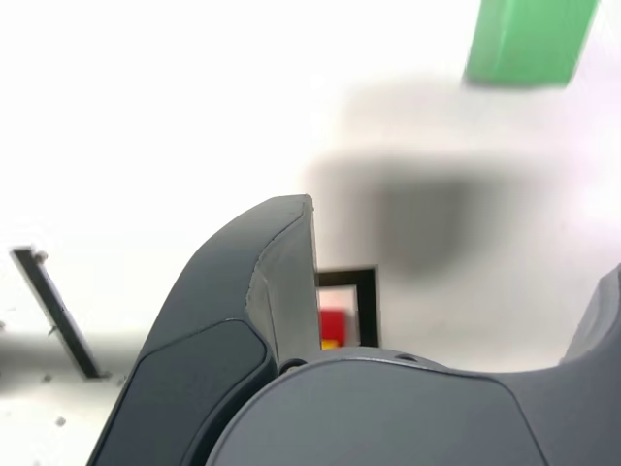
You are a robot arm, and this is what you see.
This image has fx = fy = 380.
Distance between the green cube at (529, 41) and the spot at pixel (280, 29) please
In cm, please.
12.7 centimeters
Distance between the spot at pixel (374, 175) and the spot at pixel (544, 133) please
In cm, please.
10.6 centimeters
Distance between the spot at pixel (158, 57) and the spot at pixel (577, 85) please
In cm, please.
24.6 centimeters
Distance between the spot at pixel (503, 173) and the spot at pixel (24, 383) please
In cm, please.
47.2 centimeters
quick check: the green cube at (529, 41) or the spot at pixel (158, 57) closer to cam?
the green cube at (529, 41)
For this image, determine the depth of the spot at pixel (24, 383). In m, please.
0.377 meters
